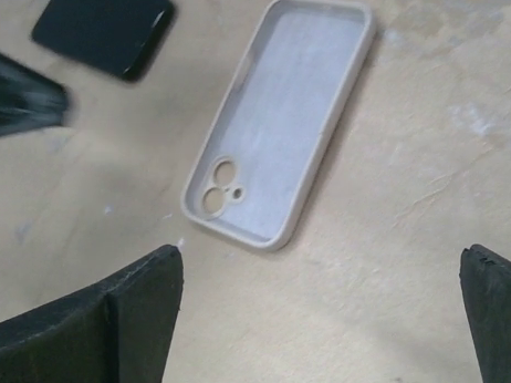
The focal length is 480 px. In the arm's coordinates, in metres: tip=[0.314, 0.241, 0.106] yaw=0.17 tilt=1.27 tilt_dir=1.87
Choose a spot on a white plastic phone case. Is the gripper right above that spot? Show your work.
White plastic phone case: pixel (257, 165)
Spot straight below the gripper: (400, 298)
Offset right in the picture: about -0.081 m
Offset up in the picture: about 0.083 m
Picture right, in the arm's axes = (cos(yaw), sin(yaw)) = (cos(0.17), sin(0.17)) = (0.986, 0.169)
Picture up, in the arm's axes = (-sin(yaw), cos(yaw)) = (-0.169, 0.986)
Move = offset right * picture right + offset up * picture up = -0.081 * (0.986, 0.169) + 0.083 * (-0.169, 0.986) = (-0.094, 0.068) m
Goal = tip + move = (0.314, 0.241) + (-0.094, 0.068) = (0.220, 0.309) m
Length of the move = sqrt((-0.094)^2 + 0.068^2) = 0.116 m
Lined up (within 0.02 m)? 0.116 >= 0.02, so no
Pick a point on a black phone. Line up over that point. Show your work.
Black phone: pixel (104, 23)
Spot straight below the gripper: (400, 298)
Offset right in the picture: about -0.216 m
Offset up in the picture: about 0.221 m
Picture right, in the arm's axes = (cos(yaw), sin(yaw)) = (cos(0.17), sin(0.17)) = (0.986, 0.169)
Picture up, in the arm's axes = (-sin(yaw), cos(yaw)) = (-0.169, 0.986)
Move = offset right * picture right + offset up * picture up = -0.216 * (0.986, 0.169) + 0.221 * (-0.169, 0.986) = (-0.250, 0.181) m
Goal = tip + move = (0.314, 0.241) + (-0.250, 0.181) = (0.064, 0.422) m
Length of the move = sqrt((-0.250)^2 + 0.181^2) = 0.309 m
Lined up before the move (within 0.02 m)? 0.309 >= 0.02, so no
